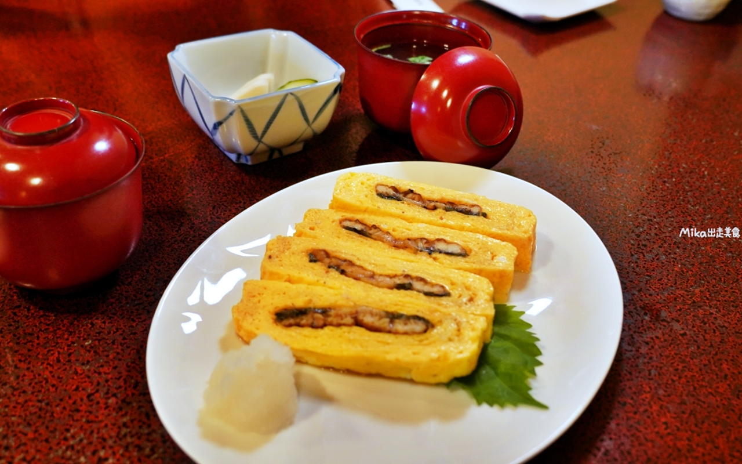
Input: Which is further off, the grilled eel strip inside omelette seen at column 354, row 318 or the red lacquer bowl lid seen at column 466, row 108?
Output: red lacquer bowl lid
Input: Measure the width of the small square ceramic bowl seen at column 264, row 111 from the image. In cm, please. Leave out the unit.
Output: 8.3
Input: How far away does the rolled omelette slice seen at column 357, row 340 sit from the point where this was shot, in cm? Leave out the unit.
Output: 32.3
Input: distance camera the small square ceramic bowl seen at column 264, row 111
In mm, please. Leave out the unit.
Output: 408
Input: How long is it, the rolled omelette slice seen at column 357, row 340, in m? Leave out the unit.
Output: 0.113
